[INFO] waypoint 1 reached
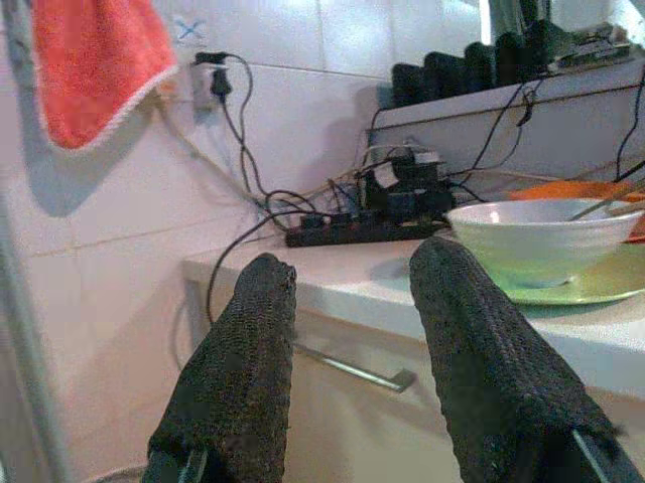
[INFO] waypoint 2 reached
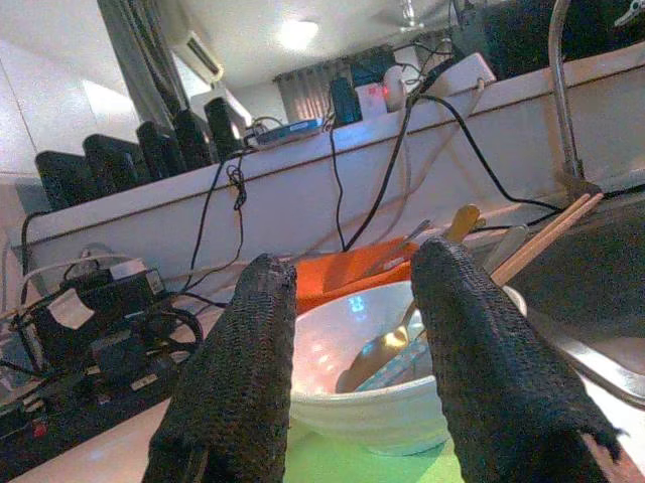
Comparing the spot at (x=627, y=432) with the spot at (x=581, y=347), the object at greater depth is the spot at (x=581, y=347).
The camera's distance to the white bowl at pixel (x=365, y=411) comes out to 171 millimeters.
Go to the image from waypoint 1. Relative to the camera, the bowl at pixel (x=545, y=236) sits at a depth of 318 millimeters.
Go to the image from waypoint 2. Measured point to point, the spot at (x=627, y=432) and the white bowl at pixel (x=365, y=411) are 133 millimeters apart.
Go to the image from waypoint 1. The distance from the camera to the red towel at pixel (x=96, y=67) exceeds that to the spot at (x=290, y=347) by 392 millimeters.
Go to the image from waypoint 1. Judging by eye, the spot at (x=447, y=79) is 885 millimeters from the camera.
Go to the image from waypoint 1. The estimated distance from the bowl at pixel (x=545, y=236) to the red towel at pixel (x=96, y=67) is 513 millimeters.
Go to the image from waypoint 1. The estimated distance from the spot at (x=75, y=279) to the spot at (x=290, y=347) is 609 millimeters.
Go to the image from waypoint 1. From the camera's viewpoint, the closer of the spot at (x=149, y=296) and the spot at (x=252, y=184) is the spot at (x=149, y=296).
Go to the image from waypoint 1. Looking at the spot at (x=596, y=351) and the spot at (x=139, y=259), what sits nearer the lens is the spot at (x=596, y=351).
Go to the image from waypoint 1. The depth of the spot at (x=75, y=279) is 583 millimeters.
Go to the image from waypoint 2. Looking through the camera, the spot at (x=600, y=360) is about 261 millimeters away.
